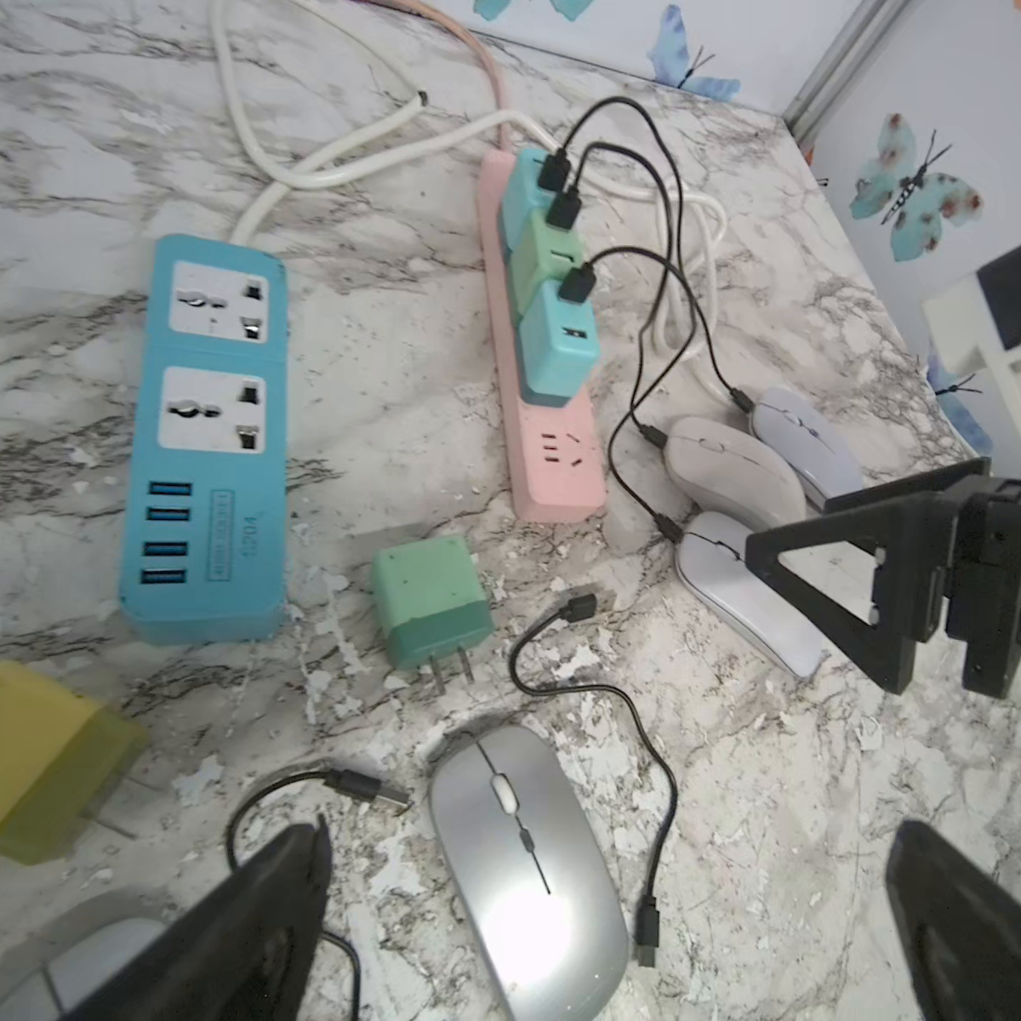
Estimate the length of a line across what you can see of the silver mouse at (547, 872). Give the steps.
Real span ~ 5.8 cm
Opposite edges: (464, 905), (601, 851)
Span in the image = sqrt((601 - 464)**2 + (905 - 851)**2) = 147 px
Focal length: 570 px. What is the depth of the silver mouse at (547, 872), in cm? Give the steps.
Depth = focal length * real span / span in the image = 570 * 5.8 / 147 = 22.5 cm
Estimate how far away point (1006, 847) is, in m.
0.381
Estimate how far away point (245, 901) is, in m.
0.073
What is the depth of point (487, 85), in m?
0.425
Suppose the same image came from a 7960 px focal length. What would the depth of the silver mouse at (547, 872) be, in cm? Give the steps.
Depth = focal length * real span / span in the image = 7960 * 5.8 / 147 = 314.1 cm
